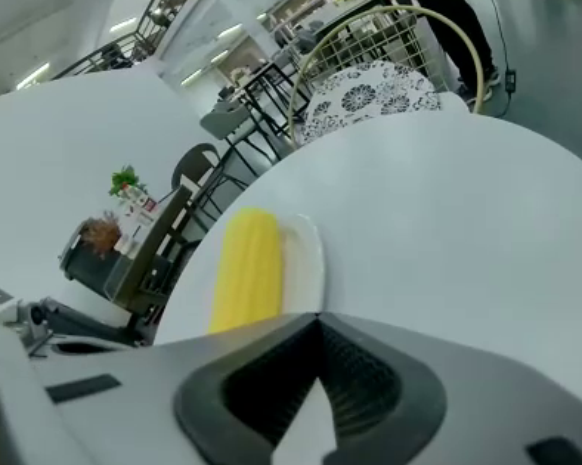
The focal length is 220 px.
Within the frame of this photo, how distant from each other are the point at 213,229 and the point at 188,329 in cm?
16.7

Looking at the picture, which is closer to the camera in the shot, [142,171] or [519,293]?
[519,293]

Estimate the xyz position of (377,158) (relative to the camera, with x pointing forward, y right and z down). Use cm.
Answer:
(20.0, 8.4, -7.2)

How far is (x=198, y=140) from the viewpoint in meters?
3.062

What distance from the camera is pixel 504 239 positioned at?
93 millimetres

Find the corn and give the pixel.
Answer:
[245,267]

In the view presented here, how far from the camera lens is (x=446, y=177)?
0.138 meters

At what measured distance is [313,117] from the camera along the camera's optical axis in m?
0.642

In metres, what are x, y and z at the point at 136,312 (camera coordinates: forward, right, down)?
(1.896, -1.453, 0.764)

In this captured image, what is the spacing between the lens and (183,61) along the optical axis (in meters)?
3.899

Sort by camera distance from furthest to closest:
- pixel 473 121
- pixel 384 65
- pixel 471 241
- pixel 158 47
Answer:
pixel 158 47, pixel 384 65, pixel 473 121, pixel 471 241

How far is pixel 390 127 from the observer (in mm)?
209

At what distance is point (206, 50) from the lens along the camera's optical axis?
371.8cm

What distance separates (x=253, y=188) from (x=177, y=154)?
2994 millimetres

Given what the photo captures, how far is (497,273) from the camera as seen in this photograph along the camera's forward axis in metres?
0.090

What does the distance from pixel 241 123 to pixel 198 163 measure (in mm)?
559

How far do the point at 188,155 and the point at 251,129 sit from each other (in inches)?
25.50

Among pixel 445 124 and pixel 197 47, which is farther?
pixel 197 47
